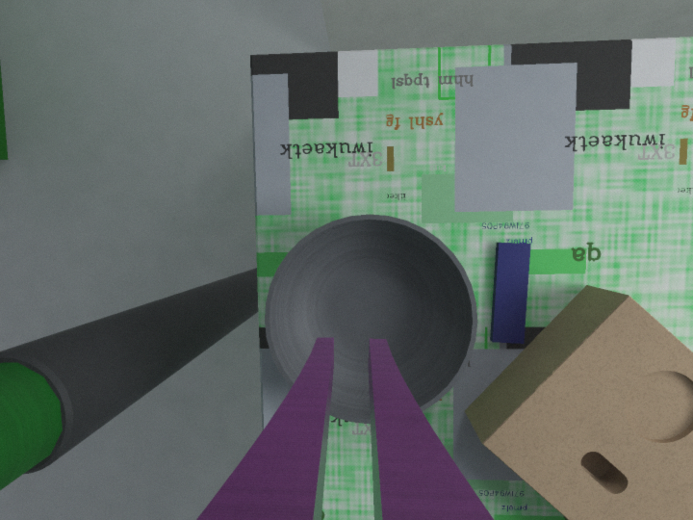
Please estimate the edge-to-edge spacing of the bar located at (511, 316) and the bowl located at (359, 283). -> Roughly 31mm
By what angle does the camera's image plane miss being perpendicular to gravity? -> Roughly 5°
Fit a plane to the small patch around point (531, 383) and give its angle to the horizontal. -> Roughly 90°
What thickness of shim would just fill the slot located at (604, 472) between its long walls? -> Roughly 14mm
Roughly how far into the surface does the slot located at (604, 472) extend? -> Roughly 17mm
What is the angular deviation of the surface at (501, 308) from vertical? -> Roughly 90°
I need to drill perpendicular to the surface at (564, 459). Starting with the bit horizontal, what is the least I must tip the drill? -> Roughly 90°
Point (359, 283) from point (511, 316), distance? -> Roughly 105mm
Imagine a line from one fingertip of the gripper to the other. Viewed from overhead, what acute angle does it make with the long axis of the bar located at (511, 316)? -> Roughly 89°
